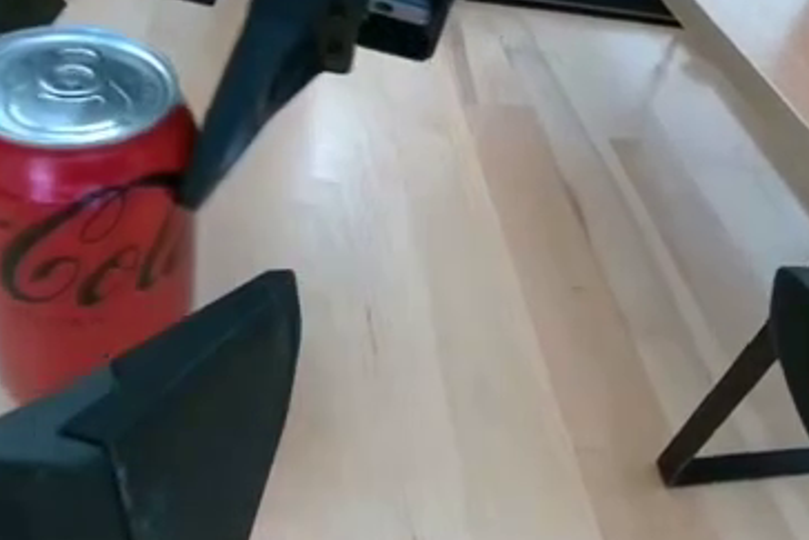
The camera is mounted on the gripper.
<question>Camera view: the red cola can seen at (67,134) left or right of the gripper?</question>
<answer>left</answer>
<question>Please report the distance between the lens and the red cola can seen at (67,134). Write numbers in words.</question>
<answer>one hundred seventy-three millimetres</answer>
